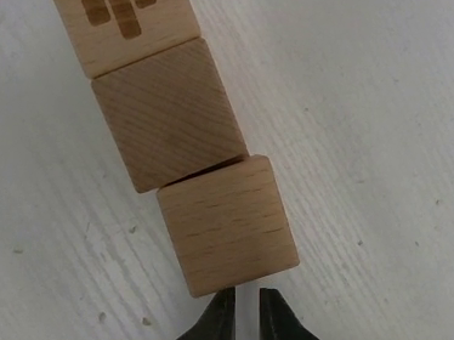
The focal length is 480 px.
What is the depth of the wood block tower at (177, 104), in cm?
11.7
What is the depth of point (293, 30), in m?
0.153
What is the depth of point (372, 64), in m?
0.156
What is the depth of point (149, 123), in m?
0.114
